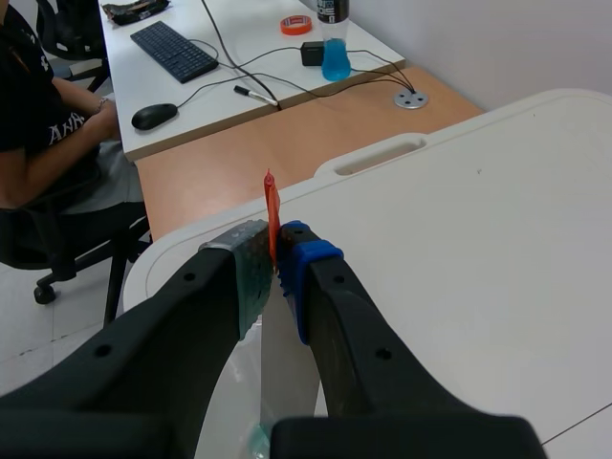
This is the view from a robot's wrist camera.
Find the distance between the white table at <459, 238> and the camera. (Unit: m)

0.313 m

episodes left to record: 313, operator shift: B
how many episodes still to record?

313 episodes

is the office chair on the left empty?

No, someone is sitting in it.

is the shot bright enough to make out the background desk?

Yes, the scene is well lit and the desk is easy to make out.

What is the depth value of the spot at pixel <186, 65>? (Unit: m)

0.952 m

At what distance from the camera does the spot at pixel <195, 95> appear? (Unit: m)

0.882 m

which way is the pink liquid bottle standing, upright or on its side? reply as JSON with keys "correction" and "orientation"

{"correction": "the liquid in the bottle is blue, not pink", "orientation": "upright"}

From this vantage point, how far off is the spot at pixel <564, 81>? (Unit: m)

0.580 m

